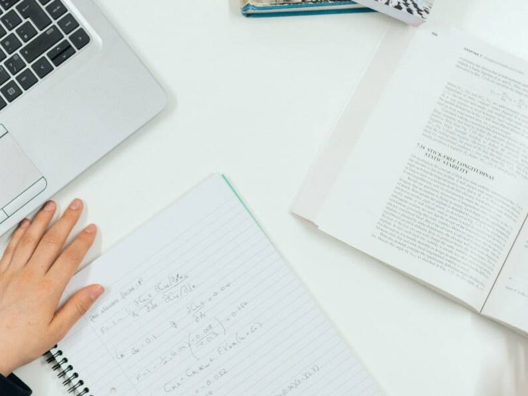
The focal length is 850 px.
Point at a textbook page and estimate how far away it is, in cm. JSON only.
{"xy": [450, 161], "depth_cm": 81.5}
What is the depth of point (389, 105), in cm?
82.4
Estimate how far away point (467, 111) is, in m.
0.821
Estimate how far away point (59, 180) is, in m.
0.787
